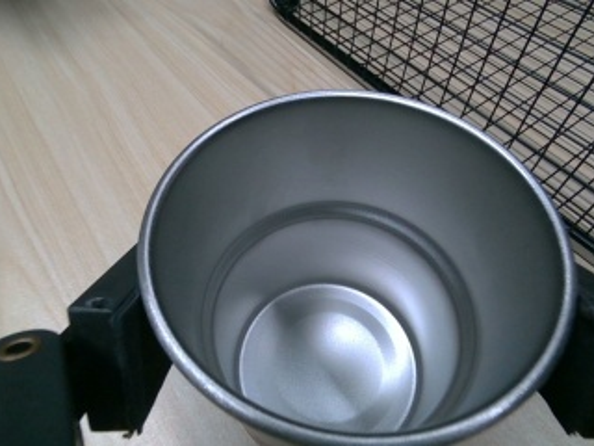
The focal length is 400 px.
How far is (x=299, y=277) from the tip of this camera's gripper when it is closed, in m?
0.017

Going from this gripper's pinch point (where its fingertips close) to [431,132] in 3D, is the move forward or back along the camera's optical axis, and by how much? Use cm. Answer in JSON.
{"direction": "back", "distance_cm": 2.4}

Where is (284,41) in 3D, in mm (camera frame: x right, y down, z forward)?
(-8, -119, 264)

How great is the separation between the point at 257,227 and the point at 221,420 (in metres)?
0.076

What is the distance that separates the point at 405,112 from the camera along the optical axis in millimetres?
89

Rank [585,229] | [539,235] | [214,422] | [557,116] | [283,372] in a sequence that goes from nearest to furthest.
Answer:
1. [539,235]
2. [283,372]
3. [214,422]
4. [585,229]
5. [557,116]

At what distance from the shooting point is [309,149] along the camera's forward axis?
0.096 m

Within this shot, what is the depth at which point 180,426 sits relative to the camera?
13.7 centimetres

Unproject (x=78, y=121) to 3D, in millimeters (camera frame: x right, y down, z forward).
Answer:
(-122, -57, 225)

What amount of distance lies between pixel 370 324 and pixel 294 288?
0.083ft

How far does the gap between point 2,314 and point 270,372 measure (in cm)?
12.3

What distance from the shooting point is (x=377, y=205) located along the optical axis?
10.5cm

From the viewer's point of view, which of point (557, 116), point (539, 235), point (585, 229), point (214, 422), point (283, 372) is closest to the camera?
point (539, 235)

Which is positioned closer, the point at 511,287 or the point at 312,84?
the point at 511,287

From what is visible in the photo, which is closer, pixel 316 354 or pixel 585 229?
pixel 316 354

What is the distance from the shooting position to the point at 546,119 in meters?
0.214

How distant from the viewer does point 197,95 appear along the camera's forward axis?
235mm

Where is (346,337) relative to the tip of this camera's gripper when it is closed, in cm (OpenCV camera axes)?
(0.5, 2.6, 0.3)

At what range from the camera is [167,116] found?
0.226 meters

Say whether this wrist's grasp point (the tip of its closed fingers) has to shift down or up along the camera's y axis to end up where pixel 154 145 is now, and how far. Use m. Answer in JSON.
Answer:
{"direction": "up", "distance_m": 0.047}

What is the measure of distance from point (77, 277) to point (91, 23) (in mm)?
207

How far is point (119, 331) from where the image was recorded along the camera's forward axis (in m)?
0.063

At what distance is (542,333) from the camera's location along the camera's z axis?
6.6cm

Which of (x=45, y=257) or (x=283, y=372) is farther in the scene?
(x=45, y=257)

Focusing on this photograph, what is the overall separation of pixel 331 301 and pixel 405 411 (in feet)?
0.120

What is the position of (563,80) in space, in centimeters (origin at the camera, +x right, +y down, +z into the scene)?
(15.5, -8.3, 23.2)

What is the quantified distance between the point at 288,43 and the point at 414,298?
20.8 centimetres
